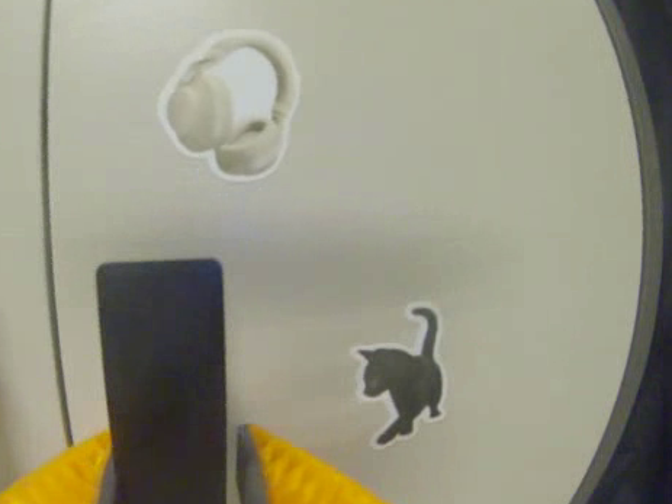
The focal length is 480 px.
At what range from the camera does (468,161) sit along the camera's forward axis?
184 mm

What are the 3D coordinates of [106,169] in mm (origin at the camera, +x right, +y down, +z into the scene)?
(-78, -33, 144)

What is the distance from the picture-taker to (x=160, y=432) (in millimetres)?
107

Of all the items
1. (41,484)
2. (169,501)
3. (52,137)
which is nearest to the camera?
(41,484)

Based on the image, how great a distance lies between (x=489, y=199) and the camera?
188 millimetres

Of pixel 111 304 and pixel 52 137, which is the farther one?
pixel 52 137

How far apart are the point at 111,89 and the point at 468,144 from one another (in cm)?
14.1

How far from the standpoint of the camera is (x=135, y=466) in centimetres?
10.4

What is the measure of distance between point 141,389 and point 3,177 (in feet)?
0.355

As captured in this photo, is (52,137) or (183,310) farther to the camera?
(52,137)

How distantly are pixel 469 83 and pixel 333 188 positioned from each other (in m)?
0.083

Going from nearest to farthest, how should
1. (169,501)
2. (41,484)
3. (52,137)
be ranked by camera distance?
(41,484) → (169,501) → (52,137)

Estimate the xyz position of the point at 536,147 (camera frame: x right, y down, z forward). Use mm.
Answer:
(94, -50, 194)

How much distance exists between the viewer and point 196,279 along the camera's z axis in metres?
0.107

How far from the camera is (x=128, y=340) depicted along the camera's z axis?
10.2 cm

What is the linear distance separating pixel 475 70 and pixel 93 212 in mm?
170

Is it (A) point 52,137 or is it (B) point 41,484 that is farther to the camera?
(A) point 52,137

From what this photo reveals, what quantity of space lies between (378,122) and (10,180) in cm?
14.1

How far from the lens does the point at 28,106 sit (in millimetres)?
138

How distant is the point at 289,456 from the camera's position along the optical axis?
12.3 cm

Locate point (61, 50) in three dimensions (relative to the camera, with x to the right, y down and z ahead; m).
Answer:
(-0.095, -0.086, 0.135)

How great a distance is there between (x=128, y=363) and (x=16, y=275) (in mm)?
81

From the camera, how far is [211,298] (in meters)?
0.109
